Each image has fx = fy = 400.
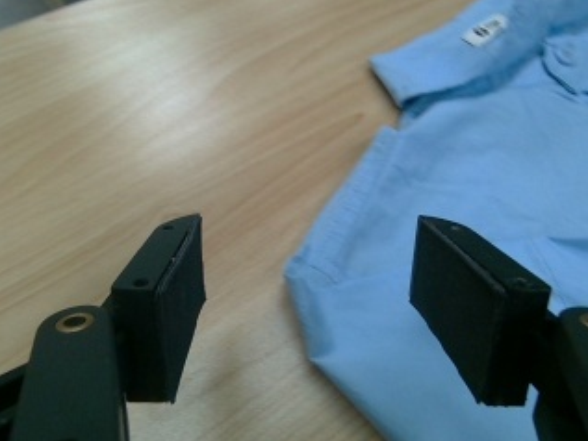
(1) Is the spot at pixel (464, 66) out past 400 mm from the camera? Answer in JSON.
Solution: {"answer": false}
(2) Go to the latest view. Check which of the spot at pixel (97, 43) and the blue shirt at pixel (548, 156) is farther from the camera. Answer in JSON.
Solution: {"answer": "spot at pixel (97, 43)"}
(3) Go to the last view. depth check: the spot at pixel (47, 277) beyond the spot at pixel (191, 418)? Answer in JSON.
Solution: {"answer": true}
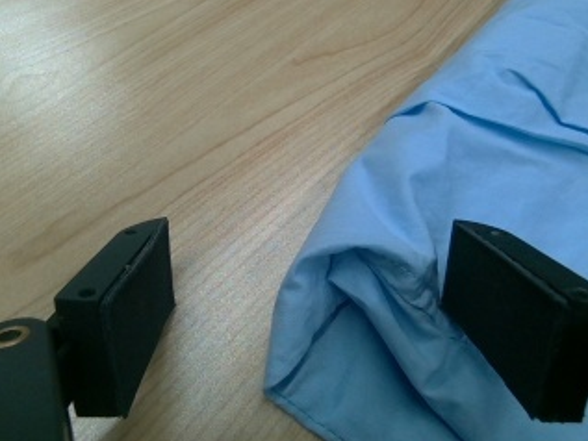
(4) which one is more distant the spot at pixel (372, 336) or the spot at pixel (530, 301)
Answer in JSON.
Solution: {"answer": "spot at pixel (372, 336)"}
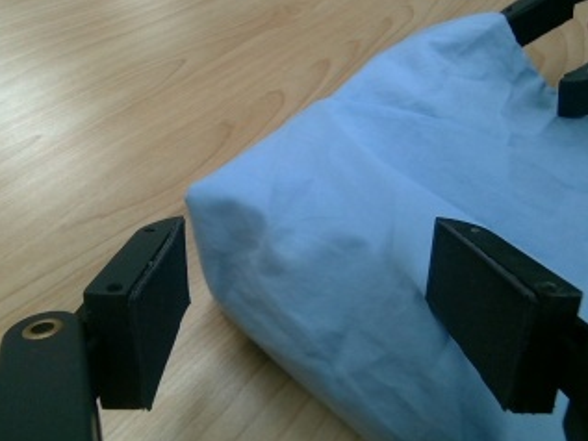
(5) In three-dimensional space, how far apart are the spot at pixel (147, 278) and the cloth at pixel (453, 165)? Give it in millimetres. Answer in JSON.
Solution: {"answer_mm": 122}
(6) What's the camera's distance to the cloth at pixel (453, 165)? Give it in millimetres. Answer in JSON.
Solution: {"answer_mm": 153}
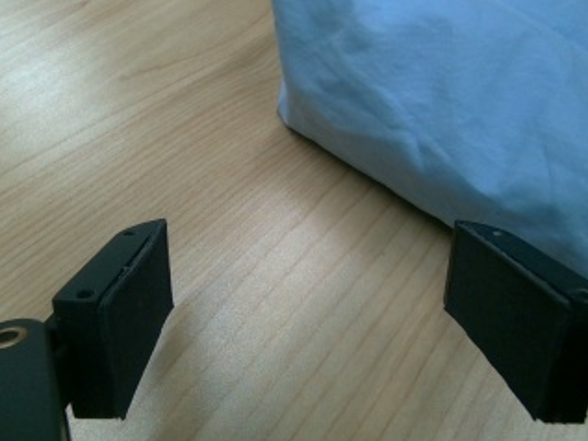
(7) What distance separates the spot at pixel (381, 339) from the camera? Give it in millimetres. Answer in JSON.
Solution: {"answer_mm": 114}
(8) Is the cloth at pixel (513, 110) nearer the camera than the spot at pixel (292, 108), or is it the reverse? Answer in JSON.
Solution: {"answer": "cloth at pixel (513, 110)"}
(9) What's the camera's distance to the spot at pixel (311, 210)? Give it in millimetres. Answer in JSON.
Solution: {"answer_mm": 135}
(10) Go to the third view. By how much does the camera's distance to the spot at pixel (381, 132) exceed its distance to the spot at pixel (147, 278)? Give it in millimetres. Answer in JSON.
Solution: {"answer_mm": 72}
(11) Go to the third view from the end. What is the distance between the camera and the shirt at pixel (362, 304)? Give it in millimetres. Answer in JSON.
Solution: {"answer_mm": 86}
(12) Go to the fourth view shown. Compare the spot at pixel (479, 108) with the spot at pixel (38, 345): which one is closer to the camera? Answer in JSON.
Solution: {"answer": "spot at pixel (38, 345)"}
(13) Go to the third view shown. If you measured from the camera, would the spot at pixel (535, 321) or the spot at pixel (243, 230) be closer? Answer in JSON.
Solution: {"answer": "spot at pixel (535, 321)"}
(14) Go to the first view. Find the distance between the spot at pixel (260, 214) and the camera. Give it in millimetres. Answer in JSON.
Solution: {"answer_mm": 165}
